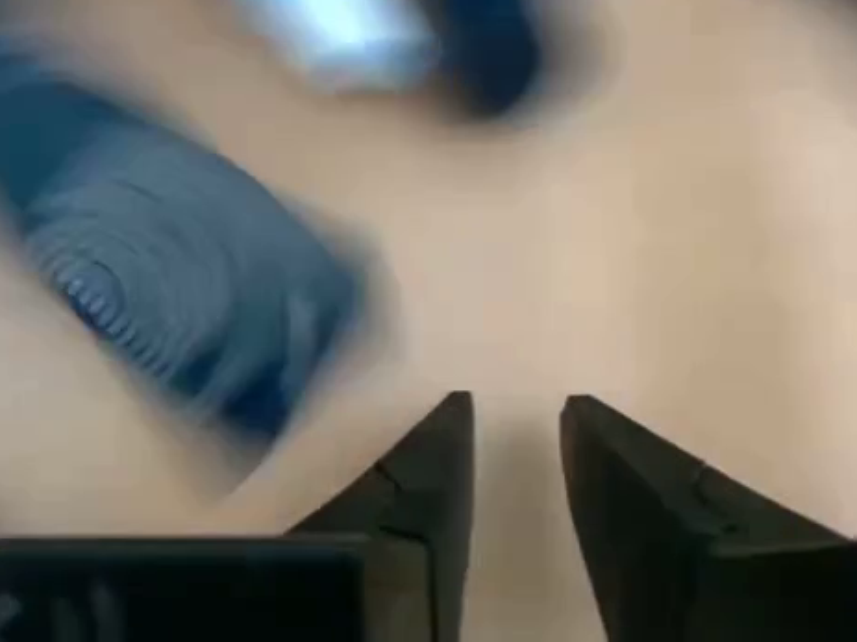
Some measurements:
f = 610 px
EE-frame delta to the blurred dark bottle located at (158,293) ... Left by 7 cm, up by 2 cm, forward by 2 cm
